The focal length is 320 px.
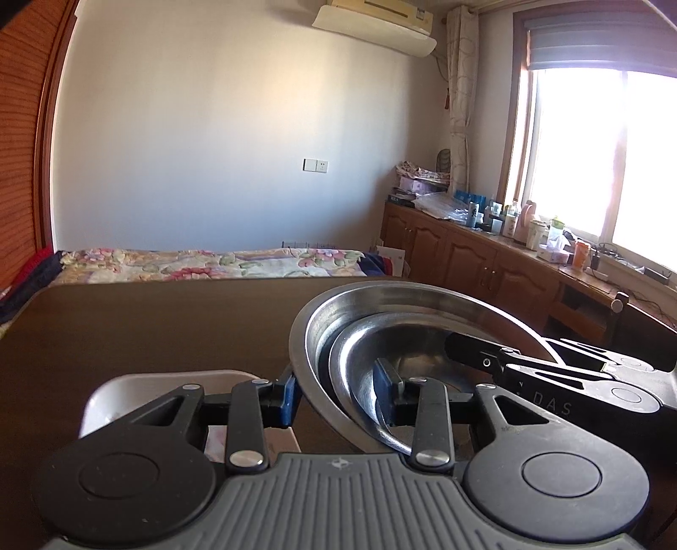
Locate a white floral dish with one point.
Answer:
(169,383)

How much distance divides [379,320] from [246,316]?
0.24 metres

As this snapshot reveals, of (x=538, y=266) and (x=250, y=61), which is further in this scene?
(x=250, y=61)

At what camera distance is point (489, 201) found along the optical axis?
1799mm

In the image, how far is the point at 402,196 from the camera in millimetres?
2140

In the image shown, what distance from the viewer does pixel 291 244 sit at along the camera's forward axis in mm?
2209

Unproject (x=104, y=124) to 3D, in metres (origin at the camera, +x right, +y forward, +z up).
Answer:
(-1.531, 1.376, 1.103)

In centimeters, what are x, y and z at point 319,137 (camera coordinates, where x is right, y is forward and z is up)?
(-15.4, 195.9, 107.1)

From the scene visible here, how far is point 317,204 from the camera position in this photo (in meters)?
2.16

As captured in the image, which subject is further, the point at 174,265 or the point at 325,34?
the point at 325,34

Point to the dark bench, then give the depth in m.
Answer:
(160,322), 0.337 m

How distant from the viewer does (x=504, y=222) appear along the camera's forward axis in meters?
1.61

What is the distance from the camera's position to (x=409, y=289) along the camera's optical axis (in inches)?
8.40

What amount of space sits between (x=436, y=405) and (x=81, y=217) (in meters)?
2.39

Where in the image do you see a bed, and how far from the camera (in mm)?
[212, 262], 1246 mm

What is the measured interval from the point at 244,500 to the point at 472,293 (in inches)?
65.24

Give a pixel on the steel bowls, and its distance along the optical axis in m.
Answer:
(381, 313), 0.205 m

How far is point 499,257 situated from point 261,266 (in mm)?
1089

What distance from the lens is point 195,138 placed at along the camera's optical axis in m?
1.68

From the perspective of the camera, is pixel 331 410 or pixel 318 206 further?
pixel 318 206

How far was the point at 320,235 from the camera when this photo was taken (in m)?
2.26
